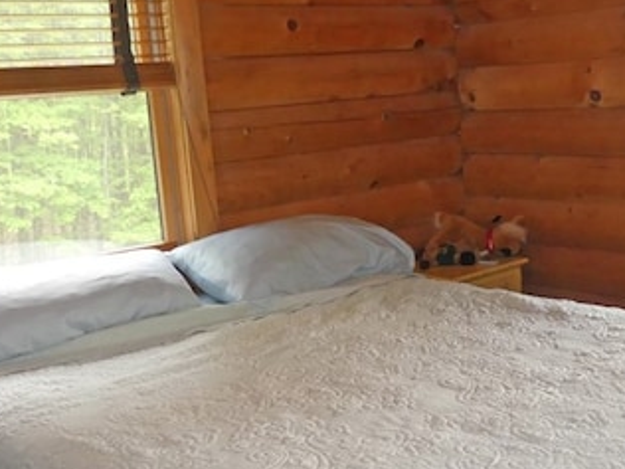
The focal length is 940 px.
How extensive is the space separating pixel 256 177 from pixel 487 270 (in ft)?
2.98

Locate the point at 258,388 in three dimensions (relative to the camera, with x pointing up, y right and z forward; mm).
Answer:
(-348, -120, 2157)

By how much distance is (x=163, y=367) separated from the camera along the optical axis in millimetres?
2384

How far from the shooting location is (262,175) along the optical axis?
3460 millimetres

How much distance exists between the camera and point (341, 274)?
9.99 feet

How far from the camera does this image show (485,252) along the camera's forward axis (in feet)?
12.0

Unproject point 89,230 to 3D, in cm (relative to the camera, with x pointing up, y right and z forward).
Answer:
(1, -71, 311)

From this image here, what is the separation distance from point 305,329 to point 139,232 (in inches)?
34.5

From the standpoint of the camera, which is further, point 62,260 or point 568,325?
point 62,260

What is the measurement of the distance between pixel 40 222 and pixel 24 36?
0.56 m

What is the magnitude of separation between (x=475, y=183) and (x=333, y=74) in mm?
825

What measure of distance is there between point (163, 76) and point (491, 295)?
4.32 ft

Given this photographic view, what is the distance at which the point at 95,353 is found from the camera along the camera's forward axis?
2.55 m

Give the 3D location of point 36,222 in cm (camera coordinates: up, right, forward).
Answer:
(4, -84, 302)

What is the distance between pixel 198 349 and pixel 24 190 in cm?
86

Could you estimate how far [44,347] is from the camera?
8.35 feet

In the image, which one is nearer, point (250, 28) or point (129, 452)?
point (129, 452)

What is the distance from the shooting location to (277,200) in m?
3.51

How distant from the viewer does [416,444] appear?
5.68 ft

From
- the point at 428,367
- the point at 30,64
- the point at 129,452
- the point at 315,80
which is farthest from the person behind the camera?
the point at 315,80

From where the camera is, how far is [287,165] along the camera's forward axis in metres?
3.52

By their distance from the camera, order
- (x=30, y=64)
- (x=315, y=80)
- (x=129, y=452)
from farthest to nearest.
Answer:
(x=315, y=80) > (x=30, y=64) > (x=129, y=452)

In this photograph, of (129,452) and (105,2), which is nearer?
(129,452)
